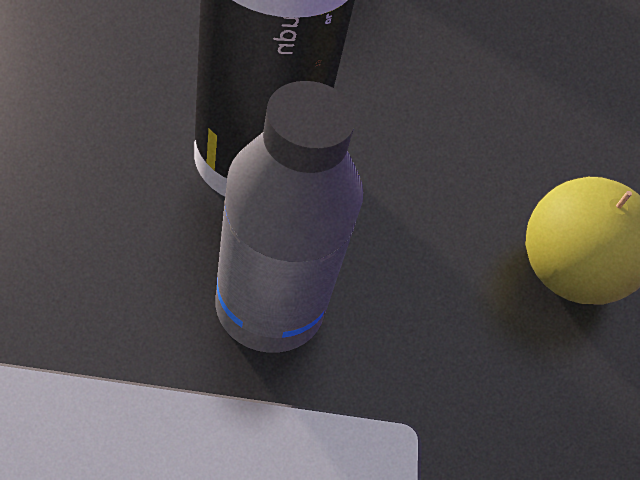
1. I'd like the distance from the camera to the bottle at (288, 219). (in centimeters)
roughly 28.3 cm
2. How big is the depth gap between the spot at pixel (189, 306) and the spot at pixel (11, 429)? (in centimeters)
roughly 5.5 cm
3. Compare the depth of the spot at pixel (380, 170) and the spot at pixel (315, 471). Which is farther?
the spot at pixel (380, 170)
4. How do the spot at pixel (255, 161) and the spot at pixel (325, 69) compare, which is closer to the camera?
the spot at pixel (255, 161)
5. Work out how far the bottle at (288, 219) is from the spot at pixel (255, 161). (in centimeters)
roughly 2.3 cm
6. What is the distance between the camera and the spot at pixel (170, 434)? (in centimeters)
roughly 32.2 cm
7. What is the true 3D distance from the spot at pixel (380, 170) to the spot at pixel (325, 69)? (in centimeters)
roughly 10.1 cm
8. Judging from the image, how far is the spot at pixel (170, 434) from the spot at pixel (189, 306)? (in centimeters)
roughly 6.6 cm
